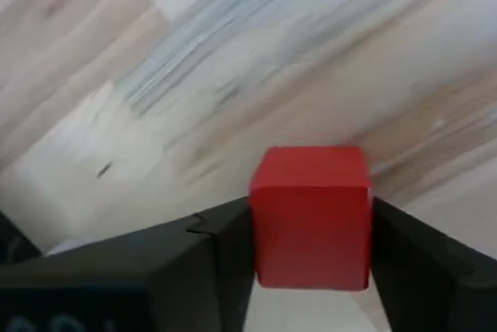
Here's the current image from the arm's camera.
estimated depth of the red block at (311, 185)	8.1 cm.
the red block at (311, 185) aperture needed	2.9 cm.
